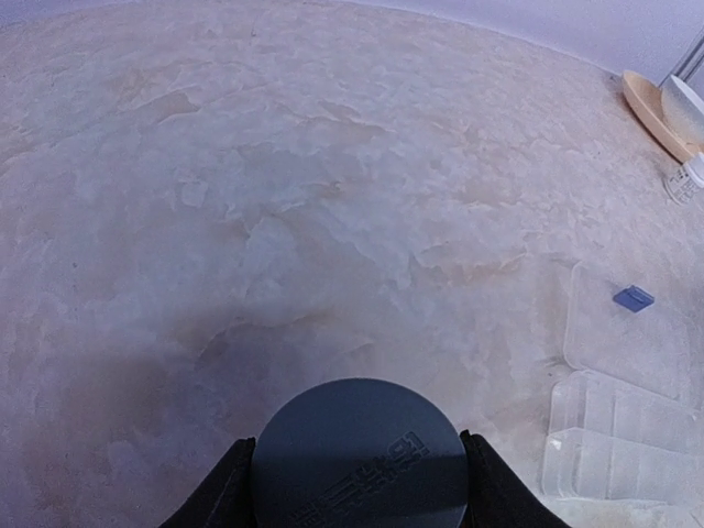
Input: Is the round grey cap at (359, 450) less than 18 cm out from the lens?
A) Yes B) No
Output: A)
